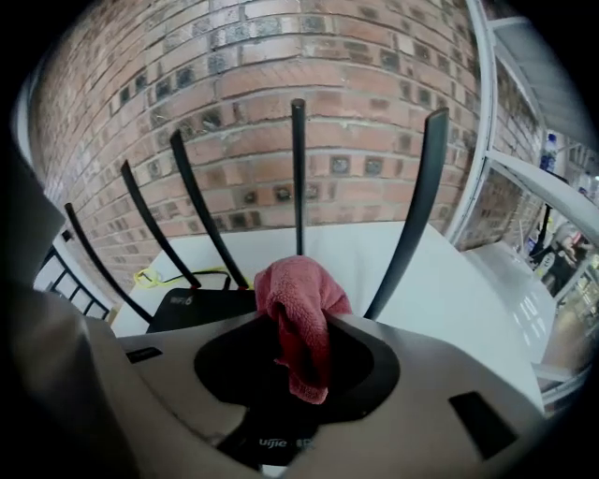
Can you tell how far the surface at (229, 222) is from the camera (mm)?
357

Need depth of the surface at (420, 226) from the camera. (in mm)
61

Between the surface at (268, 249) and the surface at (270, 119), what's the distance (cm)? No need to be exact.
27

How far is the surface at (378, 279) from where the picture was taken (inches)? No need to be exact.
9

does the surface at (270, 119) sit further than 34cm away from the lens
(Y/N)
N

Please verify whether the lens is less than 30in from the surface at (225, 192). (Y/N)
Y

